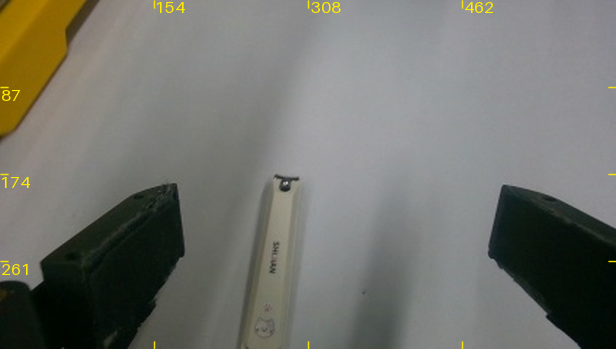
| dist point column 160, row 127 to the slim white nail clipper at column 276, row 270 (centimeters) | 9.1 |
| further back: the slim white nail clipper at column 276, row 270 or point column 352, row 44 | point column 352, row 44 |
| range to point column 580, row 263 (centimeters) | 6.6 |
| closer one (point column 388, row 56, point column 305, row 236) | point column 305, row 236 |
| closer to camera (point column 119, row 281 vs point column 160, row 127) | point column 119, row 281 |
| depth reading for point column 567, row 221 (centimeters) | 6.9 |
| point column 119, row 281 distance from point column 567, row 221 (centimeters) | 9.5 |
